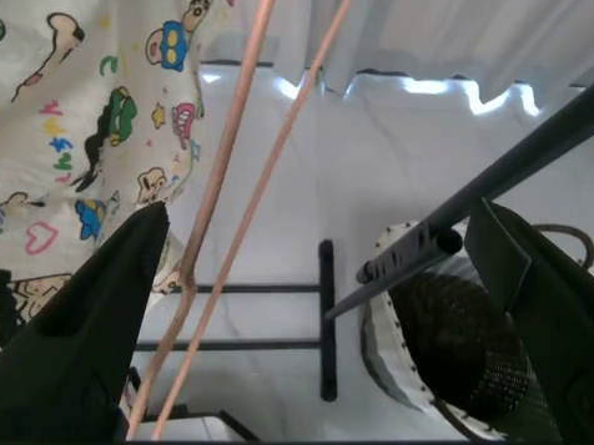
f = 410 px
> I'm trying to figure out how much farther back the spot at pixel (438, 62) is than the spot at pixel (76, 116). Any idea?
100.3 cm
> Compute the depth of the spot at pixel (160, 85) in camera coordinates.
35.2 cm
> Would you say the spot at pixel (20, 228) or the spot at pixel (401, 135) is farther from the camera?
The spot at pixel (401, 135)
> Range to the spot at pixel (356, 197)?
117.6 cm
